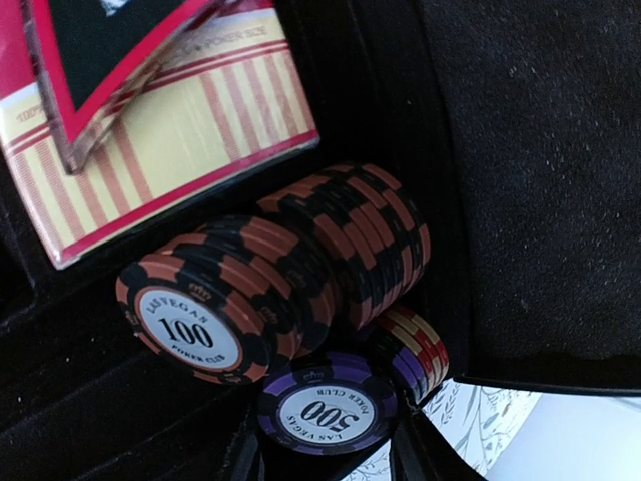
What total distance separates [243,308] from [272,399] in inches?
1.57

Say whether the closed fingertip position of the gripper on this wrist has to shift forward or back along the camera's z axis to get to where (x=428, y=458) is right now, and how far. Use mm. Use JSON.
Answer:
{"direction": "back", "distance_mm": 32}

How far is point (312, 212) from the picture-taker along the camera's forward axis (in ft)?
0.225

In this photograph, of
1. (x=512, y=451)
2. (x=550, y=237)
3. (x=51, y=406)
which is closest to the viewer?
(x=51, y=406)

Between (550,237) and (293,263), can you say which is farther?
(550,237)

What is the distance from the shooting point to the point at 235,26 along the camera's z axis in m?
0.062

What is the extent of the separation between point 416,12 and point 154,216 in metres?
0.079

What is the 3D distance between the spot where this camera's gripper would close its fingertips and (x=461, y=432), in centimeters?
19.2

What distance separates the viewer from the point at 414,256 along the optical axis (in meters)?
0.082

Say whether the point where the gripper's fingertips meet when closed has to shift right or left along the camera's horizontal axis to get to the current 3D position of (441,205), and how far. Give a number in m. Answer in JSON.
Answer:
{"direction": "right", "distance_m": 0.032}

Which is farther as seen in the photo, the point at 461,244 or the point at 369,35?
the point at 461,244

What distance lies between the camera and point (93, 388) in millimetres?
67

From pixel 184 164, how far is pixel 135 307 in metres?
0.032

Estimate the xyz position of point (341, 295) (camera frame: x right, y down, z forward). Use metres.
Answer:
(0.004, 0.012, 0.072)

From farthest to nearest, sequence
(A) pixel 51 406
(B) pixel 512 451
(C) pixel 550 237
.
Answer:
(B) pixel 512 451, (C) pixel 550 237, (A) pixel 51 406

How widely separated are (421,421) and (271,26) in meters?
0.101

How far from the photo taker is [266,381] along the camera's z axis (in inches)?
3.20

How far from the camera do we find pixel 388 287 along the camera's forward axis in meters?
0.076

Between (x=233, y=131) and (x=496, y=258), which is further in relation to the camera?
(x=496, y=258)

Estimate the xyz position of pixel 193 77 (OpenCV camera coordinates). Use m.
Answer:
(-0.025, -0.032, 0.059)

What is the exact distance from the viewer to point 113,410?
0.228 feet

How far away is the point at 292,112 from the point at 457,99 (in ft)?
0.149

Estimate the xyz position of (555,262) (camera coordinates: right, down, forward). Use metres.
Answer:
(0.075, 0.008, 0.092)

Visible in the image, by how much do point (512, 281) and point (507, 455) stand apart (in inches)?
15.55

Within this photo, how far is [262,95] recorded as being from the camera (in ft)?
0.226

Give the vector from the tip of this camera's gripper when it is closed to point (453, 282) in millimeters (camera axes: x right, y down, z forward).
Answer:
(40, -39, 9)

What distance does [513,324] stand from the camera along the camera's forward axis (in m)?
0.108
